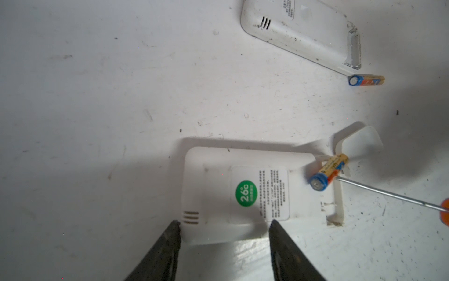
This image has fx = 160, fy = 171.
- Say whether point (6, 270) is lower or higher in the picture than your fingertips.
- In the picture, point (6, 270) appears lower than the fingertips.
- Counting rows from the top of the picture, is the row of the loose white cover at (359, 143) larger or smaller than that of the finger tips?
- The row number is smaller for the loose white cover at (359, 143).
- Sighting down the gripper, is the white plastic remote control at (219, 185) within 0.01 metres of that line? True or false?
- False.
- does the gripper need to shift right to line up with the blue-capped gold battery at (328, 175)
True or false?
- True.
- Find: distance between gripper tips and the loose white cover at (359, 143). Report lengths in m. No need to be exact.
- It measures 0.15 metres.
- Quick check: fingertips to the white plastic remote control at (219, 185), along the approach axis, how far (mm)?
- About 12 millimetres.
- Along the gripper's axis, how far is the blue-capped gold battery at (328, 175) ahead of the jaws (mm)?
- The blue-capped gold battery at (328, 175) is 26 millimetres ahead.
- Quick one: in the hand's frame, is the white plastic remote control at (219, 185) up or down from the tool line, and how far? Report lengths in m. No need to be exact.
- The TCP, moving up or down in gripper coordinates to center on the white plastic remote control at (219, 185), needs to go 0.02 metres up.
